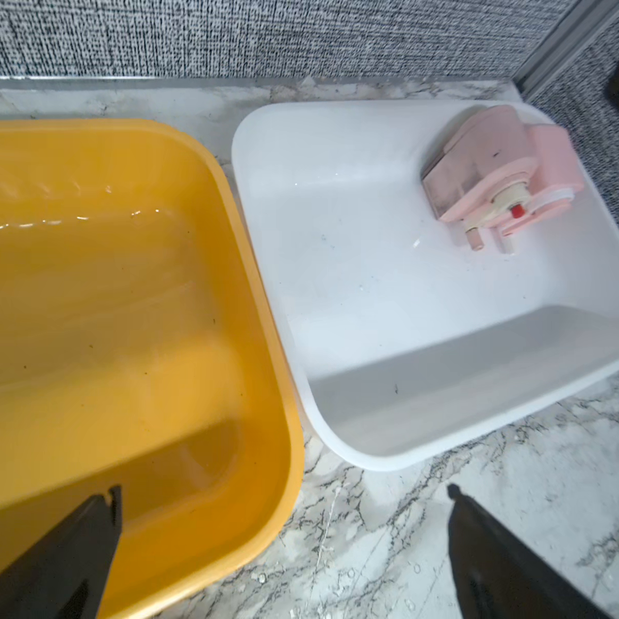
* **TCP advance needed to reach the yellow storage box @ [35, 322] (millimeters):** 139
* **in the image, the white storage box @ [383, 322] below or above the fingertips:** above
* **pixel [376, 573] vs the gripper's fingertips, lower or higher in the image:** lower
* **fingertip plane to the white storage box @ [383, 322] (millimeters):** 205
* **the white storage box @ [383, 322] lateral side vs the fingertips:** right
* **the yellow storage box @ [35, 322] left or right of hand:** left
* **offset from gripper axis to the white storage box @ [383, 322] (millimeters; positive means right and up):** (96, -54)
